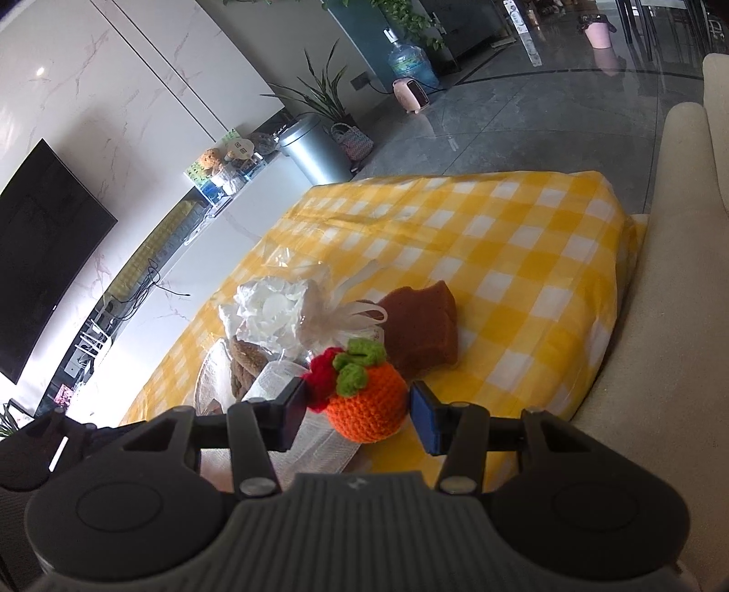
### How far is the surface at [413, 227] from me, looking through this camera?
About 0.390 m.

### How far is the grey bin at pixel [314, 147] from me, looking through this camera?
About 1.566 m.

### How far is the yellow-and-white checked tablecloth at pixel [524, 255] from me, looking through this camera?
About 0.274 m.

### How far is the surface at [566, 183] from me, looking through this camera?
About 0.294 m.

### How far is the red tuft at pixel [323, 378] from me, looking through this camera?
About 0.129 m.

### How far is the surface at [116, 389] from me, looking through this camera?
About 1.477 m.

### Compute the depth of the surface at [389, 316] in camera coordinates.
About 0.278 m.

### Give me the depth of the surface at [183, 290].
About 1.595 m.

